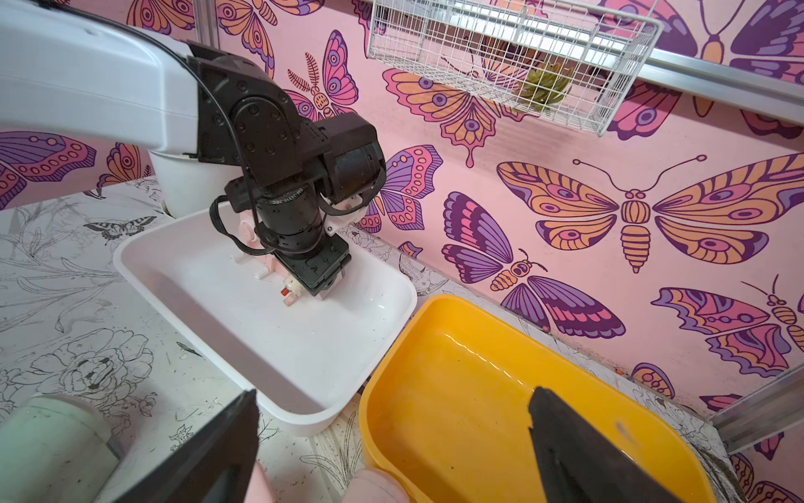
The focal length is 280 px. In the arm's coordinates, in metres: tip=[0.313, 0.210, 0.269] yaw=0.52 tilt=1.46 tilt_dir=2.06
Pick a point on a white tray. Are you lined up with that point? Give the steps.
White tray: at (279, 348)
Going straight down, the gripper lands: below the image
Error right in the image ~ -0.100 m
Error up in the image ~ 0.197 m
Image right, in the arm's axes = (cos(yaw), sin(yaw)) = (cos(0.52), sin(0.52)) = (0.868, 0.497)
Image up, in the arm's axes = (-sin(yaw), cos(yaw)) = (-0.497, 0.868)
Move = error right * image right + error up * image up = -0.100 * (0.868, 0.497) + 0.197 * (-0.497, 0.868) = (-0.185, 0.121) m
Goal = tip + move = (0.313, 0.210) + (-0.185, 0.121) = (0.128, 0.331) m
Distance to move = sqrt((-0.185)**2 + 0.121**2) = 0.221 m
Lined up (within 0.02 m)? 0.221 >= 0.02, so no
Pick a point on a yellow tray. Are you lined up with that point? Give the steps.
Yellow tray: at (457, 392)
Going straight down, the gripper lands: below the image
Error right in the image ~ 0.147 m
Error up in the image ~ 0.173 m
Image right, in the arm's axes = (cos(yaw), sin(yaw)) = (cos(0.52), sin(0.52)) = (0.868, 0.497)
Image up, in the arm's axes = (-sin(yaw), cos(yaw)) = (-0.497, 0.868)
Move = error right * image right + error up * image up = 0.147 * (0.868, 0.497) + 0.173 * (-0.497, 0.868) = (0.042, 0.223) m
Goal = tip + move = (0.313, 0.210) + (0.042, 0.223) = (0.355, 0.433) m
Distance to move = sqrt(0.042**2 + 0.223**2) = 0.227 m
Lined up (within 0.02 m)? 0.227 >= 0.02, so no
